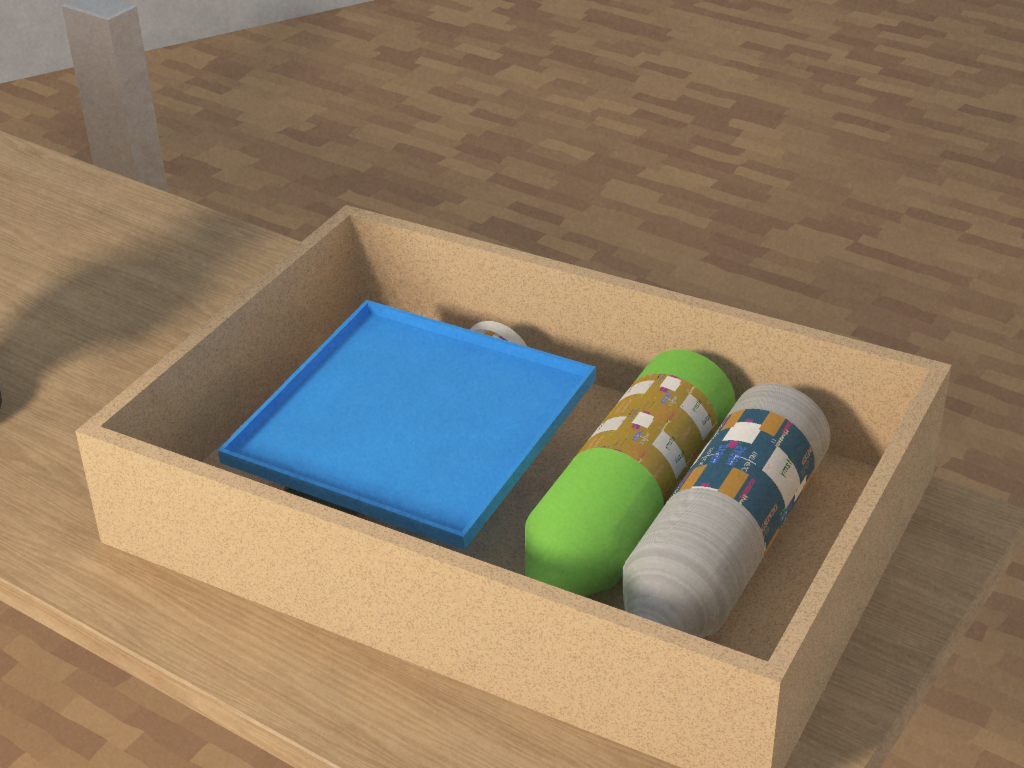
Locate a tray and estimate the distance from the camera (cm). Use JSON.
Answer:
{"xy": [411, 421], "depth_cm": 138.5}

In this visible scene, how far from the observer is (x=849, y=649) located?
4.139ft

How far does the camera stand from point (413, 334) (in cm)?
147.9

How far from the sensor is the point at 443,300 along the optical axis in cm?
157.7

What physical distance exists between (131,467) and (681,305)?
49.4cm

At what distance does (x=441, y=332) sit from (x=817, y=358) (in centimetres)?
33.6

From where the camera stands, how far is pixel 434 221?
11.569 ft

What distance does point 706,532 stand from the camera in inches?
48.85

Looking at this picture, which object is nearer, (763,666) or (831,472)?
(763,666)

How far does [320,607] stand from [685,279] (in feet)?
7.01

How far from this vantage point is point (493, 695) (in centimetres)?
123.1

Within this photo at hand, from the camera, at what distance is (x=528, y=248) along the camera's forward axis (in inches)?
134.99

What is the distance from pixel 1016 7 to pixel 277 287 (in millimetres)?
3389

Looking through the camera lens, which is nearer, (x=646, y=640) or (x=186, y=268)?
(x=646, y=640)

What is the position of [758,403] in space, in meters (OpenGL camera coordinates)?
(0.207, -0.016, -1.370)

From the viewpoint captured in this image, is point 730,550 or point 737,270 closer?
point 730,550

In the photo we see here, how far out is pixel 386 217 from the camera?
5.149ft

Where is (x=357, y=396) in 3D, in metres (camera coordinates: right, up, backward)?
(-0.134, -0.011, -1.415)
